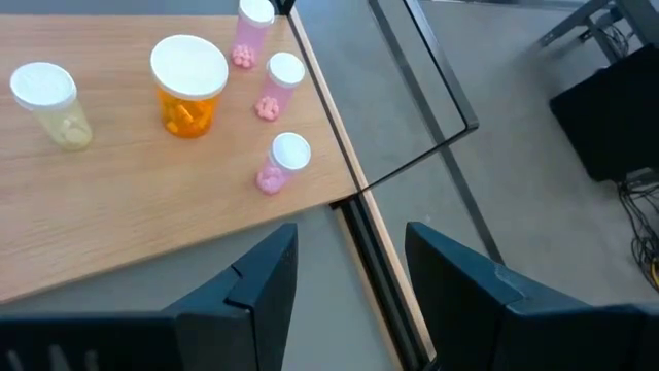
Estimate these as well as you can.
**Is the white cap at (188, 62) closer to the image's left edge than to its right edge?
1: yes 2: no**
1

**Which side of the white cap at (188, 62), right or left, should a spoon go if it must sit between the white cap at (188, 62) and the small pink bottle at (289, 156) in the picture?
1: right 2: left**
1

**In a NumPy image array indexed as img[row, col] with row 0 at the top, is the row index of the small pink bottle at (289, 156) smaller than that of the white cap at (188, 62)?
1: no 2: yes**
1

